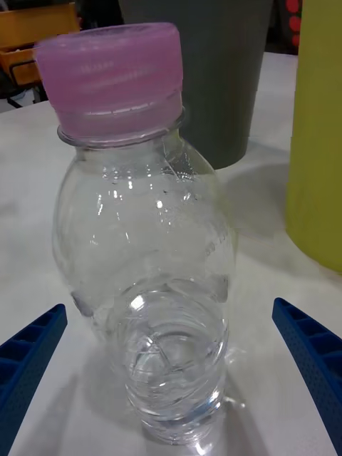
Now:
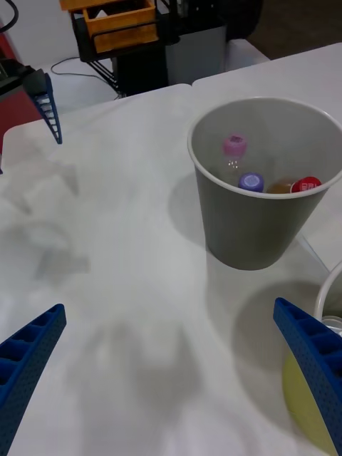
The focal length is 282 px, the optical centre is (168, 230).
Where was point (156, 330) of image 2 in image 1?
[117, 238]
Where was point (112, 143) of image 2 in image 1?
[39, 125]
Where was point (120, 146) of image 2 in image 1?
[48, 125]
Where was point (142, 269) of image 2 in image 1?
[87, 195]
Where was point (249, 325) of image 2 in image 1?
[231, 205]
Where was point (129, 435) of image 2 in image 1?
[99, 356]
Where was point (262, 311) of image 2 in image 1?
[241, 192]
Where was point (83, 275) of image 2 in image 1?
[9, 216]
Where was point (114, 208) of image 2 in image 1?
[46, 162]
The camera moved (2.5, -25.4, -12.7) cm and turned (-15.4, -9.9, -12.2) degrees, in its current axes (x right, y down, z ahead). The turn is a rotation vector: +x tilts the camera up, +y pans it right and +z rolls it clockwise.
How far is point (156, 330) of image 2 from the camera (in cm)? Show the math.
Match in image 1: (117, 238)
Lens distortion: small
With the camera's turn undone = (117, 238) rotated by (15.4, 9.9, 12.2) degrees = (173, 156)
Shift in y = 156 - 330 = -174 px
Pixels from centre = 156 - 230 = -74 px
Depth = (focal length * move down - pixels from centre * move ahead) / shift = (282 * (-25.4) - (-74) * (-12.7)) / (-174) = (-7162.8 - 939.8) / (-174) = -8102.6 / (-174) = 46.6 cm
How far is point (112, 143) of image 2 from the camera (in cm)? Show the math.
Match in image 1: (39, 125)
Lens distortion: small
With the camera's turn undone = (39, 125) rotated by (15.4, 9.9, 12.2) degrees = (114, 13)
Shift in y = 13 - 143 = -130 px
Pixels from centre = 13 - 230 = -217 px
Depth = (focal length * move down - pixels from centre * move ahead) / shift = (282 * (-25.4) - (-217) * (-12.7)) / (-130) = (-7162.8 - 2755.9) / (-130) = -9918.7 / (-130) = 76.3 cm
